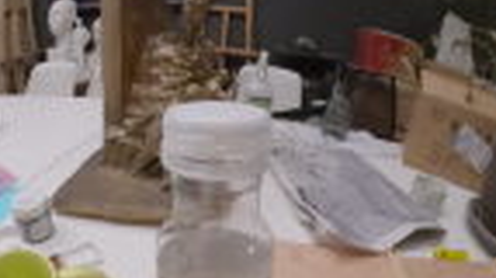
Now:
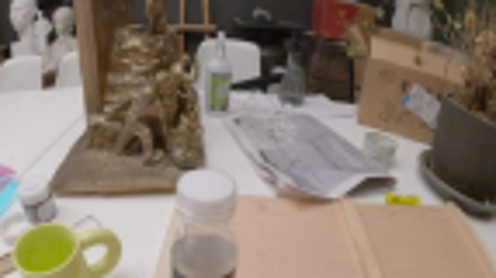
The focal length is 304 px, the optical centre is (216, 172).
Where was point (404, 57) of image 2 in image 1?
[455, 94]
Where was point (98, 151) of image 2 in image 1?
[113, 168]
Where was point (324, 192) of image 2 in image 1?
[369, 243]
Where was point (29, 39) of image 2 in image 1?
[66, 46]
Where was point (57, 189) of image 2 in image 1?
[58, 206]
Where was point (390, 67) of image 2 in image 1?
[441, 104]
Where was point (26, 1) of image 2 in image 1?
[66, 7]
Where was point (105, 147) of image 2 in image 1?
[121, 165]
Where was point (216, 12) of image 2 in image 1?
[259, 38]
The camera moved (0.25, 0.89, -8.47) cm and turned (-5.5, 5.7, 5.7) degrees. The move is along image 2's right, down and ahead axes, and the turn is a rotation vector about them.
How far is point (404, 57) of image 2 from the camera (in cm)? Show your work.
In image 1: (455, 94)
Lens distortion: too large to triangulate
Depth by eye ≈ 72.0 cm
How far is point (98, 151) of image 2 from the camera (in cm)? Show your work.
In image 1: (113, 168)
Lens distortion: too large to triangulate
Depth by eye ≈ 57.5 cm
